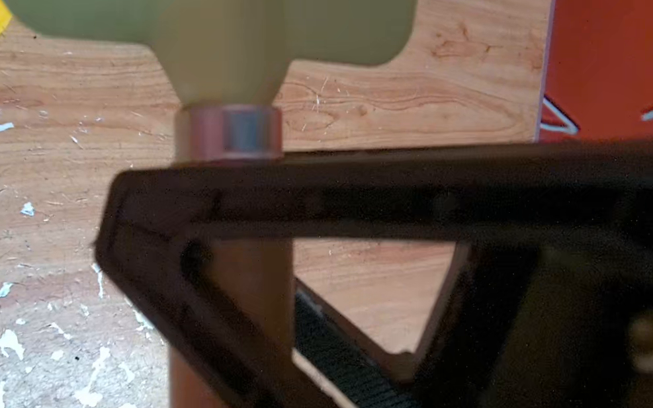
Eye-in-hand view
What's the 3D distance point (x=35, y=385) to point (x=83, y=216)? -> 9.9 centimeters.
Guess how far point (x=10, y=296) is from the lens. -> 21.6 centimeters.
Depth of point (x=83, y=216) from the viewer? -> 23.8 centimeters.
